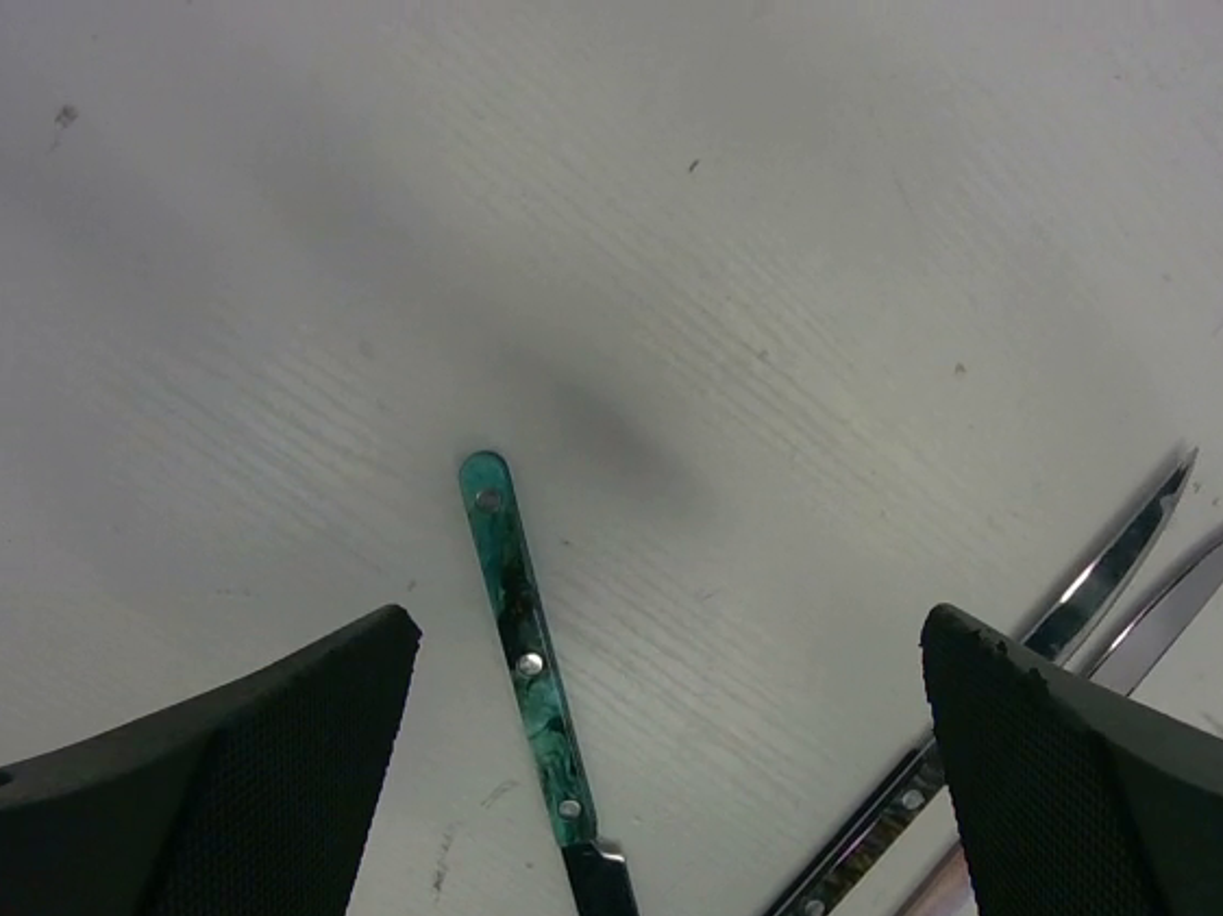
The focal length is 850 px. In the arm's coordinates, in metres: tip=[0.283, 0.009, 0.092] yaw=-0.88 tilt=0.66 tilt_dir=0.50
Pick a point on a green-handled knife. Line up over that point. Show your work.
Green-handled knife: at (595, 869)
Spot straight below the gripper: (623, 559)
Offset right in the image ≈ -0.009 m
Offset up in the image ≈ -0.094 m
Image right, in the arm's axes = (cos(yaw), sin(yaw)) = (cos(-0.88), sin(-0.88)) = (0.637, -0.771)
Image up, in the arm's axes = (-sin(yaw), cos(yaw)) = (0.771, 0.637)
Move = offset right * image right + offset up * image up = -0.009 * (0.637, -0.771) + (-0.094) * (0.771, 0.637) = (-0.078, -0.053) m
Target = tip + move = (0.283, 0.009) + (-0.078, -0.053) = (0.205, -0.044) m
Length of the move = sqrt((-0.078)^2 + (-0.053)^2) = 0.094 m
Lined up before the move (within 0.02 m)? 0.094 >= 0.02, so no
